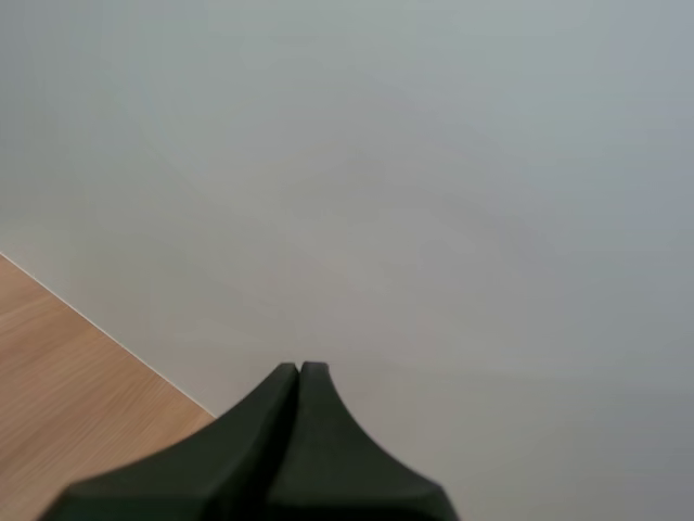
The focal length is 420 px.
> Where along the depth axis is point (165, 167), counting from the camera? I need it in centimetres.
37.8 centimetres
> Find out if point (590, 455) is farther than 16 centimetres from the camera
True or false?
true
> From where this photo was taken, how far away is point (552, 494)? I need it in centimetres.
36.1 centimetres
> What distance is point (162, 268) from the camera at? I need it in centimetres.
44.9 centimetres
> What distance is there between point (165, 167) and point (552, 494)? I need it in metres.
0.447 metres
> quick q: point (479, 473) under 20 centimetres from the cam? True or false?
false
